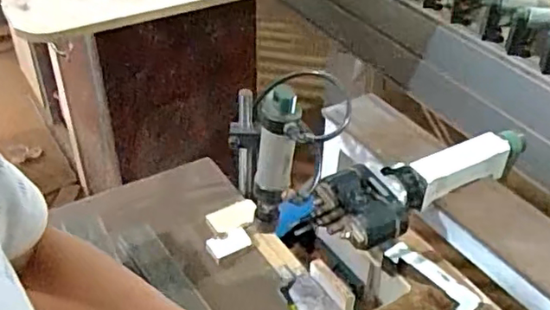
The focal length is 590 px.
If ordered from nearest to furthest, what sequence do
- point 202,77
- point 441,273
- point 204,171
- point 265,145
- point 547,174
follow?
point 265,145
point 204,171
point 441,273
point 547,174
point 202,77

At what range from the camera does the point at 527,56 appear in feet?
4.684

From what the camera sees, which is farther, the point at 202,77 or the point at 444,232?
the point at 202,77

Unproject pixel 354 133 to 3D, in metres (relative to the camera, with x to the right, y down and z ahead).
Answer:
(0.162, -0.043, 1.204)

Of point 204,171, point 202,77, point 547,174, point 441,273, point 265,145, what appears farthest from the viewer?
point 202,77

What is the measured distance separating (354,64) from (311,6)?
25.3 cm

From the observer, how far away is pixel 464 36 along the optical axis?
157.2 centimetres

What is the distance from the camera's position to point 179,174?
1044mm

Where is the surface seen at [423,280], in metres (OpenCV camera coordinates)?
(0.292, 0.246, 1.153)

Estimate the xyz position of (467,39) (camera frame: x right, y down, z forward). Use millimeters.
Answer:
(513, -308, 1563)

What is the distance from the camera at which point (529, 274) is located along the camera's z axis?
0.888m

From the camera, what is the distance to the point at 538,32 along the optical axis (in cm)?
138.9

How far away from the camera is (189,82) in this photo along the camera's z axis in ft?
5.449

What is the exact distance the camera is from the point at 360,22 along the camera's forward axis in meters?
1.915

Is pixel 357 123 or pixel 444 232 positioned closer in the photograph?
pixel 444 232

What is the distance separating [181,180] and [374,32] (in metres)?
1.083

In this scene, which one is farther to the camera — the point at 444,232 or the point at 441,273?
the point at 441,273

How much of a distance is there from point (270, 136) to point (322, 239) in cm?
58.7

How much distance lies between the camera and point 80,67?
1.716 metres

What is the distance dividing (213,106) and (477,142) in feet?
2.751

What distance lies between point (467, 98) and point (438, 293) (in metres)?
0.698

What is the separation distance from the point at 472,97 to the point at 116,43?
0.994 m

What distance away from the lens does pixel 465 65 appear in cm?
159.6
